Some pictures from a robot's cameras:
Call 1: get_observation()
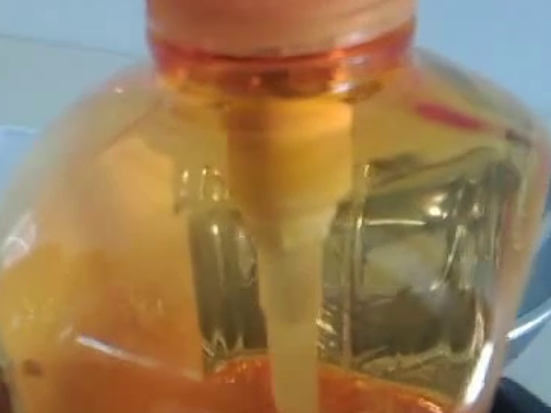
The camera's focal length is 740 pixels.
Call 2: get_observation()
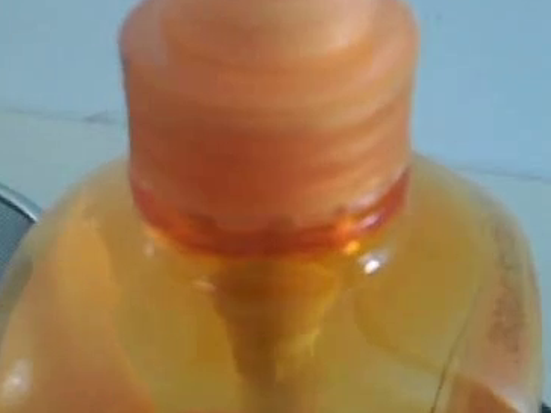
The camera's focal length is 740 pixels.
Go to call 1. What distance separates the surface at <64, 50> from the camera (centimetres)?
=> ~72.0 centimeters
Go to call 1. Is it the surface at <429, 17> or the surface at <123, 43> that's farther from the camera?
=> the surface at <123, 43>
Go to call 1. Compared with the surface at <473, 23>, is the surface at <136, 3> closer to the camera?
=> no
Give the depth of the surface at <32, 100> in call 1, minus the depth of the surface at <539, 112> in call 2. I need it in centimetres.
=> 17.0 centimeters
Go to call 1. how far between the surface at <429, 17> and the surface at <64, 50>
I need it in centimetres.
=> ~35.5 centimeters
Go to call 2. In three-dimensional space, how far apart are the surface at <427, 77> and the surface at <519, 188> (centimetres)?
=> ~9.5 centimeters
